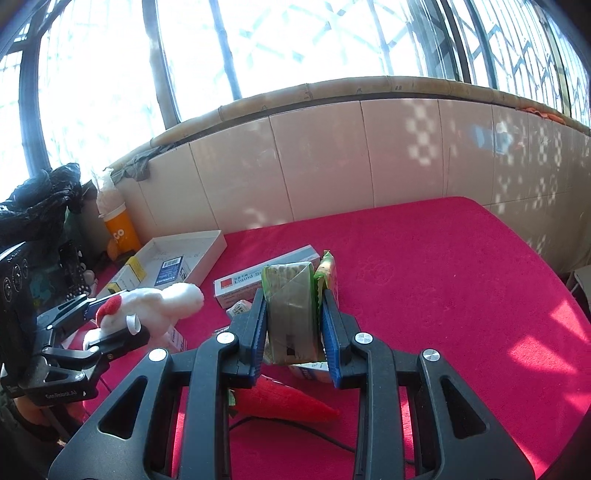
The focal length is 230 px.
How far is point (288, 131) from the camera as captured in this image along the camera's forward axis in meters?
0.444

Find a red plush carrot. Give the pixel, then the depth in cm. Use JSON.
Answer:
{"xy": [284, 402], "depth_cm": 15.6}

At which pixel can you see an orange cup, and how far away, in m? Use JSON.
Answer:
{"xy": [120, 229], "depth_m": 0.494}

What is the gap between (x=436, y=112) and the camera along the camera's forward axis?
38.8cm

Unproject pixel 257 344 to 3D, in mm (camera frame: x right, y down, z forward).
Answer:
(-13, 38, 78)

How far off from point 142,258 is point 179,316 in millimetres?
468

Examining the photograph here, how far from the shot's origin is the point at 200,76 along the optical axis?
0.512 m

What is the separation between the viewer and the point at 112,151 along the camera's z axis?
25.32 inches

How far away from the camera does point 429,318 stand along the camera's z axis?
0.755 feet

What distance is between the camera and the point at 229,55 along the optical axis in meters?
0.470

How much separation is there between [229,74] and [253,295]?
594 millimetres

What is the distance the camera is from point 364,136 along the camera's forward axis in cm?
43.8

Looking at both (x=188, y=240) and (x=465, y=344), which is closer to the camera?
(x=465, y=344)

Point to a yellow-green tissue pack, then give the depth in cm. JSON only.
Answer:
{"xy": [291, 314], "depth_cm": 10.4}

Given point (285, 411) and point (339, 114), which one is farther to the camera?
point (339, 114)

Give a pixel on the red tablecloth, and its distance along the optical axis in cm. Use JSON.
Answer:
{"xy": [443, 277], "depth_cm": 27.5}

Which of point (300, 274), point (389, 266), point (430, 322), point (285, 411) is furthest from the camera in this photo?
point (389, 266)

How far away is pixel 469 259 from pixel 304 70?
64.7 cm

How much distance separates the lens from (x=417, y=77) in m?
0.384

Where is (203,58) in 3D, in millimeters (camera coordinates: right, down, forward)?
(-269, -551, 483)

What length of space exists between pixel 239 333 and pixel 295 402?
0.414ft
